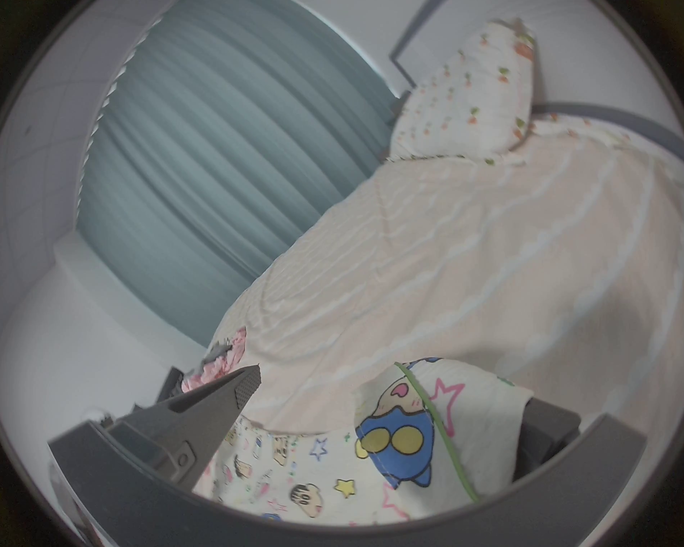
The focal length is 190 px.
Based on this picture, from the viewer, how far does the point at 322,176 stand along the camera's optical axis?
3.798 ft

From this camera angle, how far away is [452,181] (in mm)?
324

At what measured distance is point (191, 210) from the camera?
1184 millimetres

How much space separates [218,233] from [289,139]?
89.7 cm

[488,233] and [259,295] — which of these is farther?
[259,295]

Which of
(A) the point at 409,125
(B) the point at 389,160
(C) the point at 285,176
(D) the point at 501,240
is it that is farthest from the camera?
(C) the point at 285,176

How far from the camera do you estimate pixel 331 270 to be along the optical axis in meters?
0.453

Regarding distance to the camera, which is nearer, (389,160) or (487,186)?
(487,186)

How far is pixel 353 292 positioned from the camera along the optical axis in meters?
0.325

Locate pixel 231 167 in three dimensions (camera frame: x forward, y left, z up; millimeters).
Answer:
(1062, 765, 736)

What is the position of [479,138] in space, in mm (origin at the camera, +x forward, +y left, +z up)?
(265, -274, 268)

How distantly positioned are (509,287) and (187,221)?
6.049 ft

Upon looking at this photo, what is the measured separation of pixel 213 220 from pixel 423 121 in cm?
149.5

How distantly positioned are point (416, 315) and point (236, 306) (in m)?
1.211

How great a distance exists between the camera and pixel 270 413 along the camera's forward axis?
9.76 inches

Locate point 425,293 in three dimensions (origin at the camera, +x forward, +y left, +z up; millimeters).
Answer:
(212, -101, -25)

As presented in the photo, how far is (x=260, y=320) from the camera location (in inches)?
23.01

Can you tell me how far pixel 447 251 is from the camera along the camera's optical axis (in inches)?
9.04

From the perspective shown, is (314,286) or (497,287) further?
(314,286)

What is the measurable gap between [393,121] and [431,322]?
1307 millimetres

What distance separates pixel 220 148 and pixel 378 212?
1.263 metres

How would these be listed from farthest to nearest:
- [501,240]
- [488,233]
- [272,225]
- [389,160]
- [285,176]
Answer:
[272,225]
[285,176]
[389,160]
[488,233]
[501,240]

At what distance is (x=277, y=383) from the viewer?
292 mm
